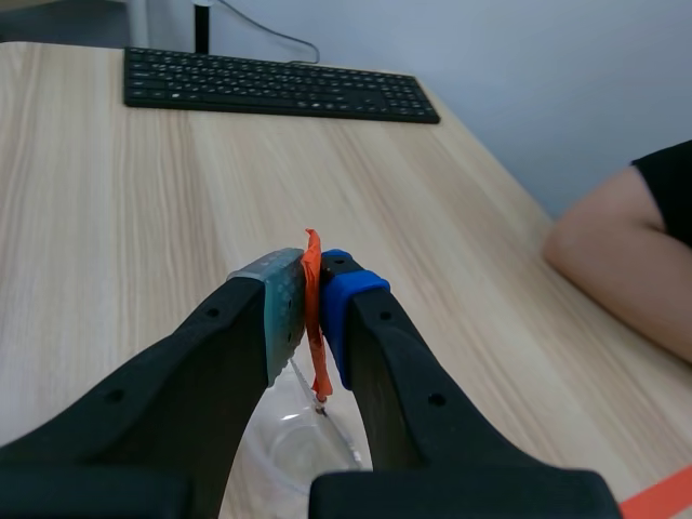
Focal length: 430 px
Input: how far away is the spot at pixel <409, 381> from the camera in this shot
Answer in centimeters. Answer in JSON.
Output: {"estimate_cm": 7.0}
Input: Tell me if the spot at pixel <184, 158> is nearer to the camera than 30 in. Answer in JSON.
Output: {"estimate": true}
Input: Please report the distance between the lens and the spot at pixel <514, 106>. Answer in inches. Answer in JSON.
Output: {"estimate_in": 27.8}
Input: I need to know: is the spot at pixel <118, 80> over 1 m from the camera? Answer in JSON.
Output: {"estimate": false}
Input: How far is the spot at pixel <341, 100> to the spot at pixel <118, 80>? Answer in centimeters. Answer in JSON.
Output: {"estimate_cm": 27.4}
